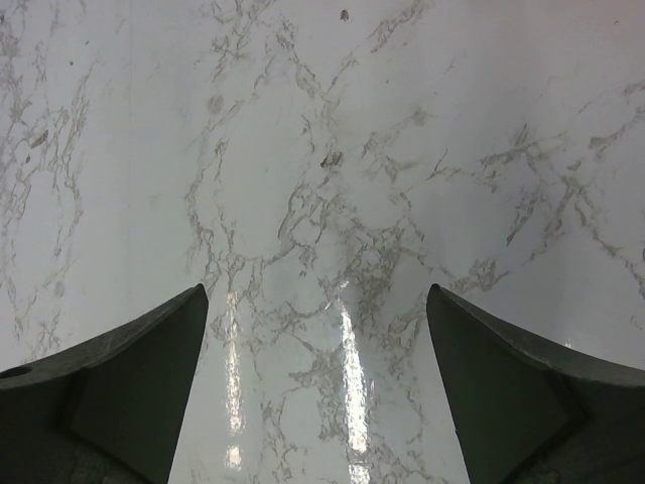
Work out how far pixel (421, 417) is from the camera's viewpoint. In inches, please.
About 7.2 inches.

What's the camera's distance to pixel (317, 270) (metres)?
The depth is 0.212 metres.

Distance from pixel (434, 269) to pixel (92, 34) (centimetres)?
It comes to 33.1 centimetres.

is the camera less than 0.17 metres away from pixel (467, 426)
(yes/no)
yes

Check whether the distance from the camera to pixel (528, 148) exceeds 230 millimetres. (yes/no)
no

